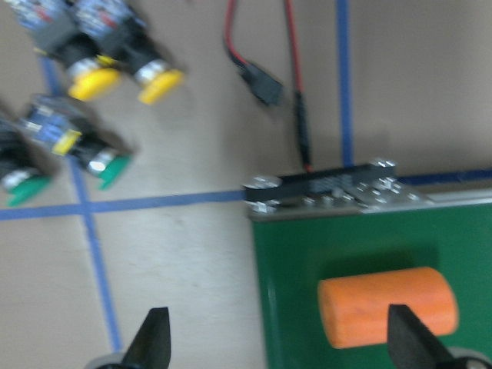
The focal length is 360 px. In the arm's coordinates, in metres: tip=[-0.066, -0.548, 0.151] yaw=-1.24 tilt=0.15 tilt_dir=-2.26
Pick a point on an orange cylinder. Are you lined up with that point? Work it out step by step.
Orange cylinder: at (354, 303)
Going straight down, the gripper lands at: (254, 232)
Error right in the image ≈ 0.064 m
Error up in the image ≈ -0.043 m
Image right, in the arm's axes = (cos(yaw), sin(yaw)) = (cos(-1.24), sin(-1.24)) = (0.325, -0.946)
Image up, in the arm's axes = (-sin(yaw), cos(yaw)) = (0.946, 0.325)
Move = error right * image right + error up * image up = 0.064 * (0.325, -0.946) + (-0.043) * (0.946, 0.325) = (-0.020, -0.075) m
Goal = tip + move = (-0.066, -0.548) + (-0.020, -0.075) = (-0.086, -0.623) m
Length of the move = sqrt((-0.020)^2 + (-0.075)^2) = 0.078 m
Lined up (within 0.02 m)? 0.078 >= 0.02, so no
